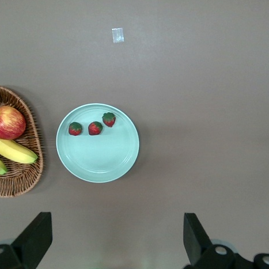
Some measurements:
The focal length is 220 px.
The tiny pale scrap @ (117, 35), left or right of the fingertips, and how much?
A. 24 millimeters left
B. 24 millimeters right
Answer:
A
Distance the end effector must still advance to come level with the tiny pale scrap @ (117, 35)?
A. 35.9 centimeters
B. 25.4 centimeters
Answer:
A
